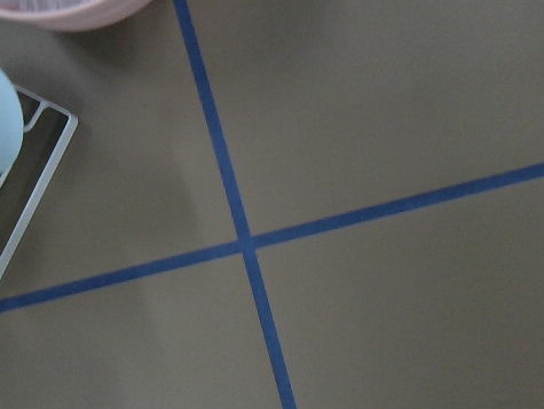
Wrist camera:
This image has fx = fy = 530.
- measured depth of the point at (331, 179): 38.9 cm.
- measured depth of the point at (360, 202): 38.8 cm.
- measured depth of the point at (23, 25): 40.1 cm.
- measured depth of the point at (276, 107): 39.3 cm.
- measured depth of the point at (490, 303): 38.1 cm.
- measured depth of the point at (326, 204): 38.8 cm.
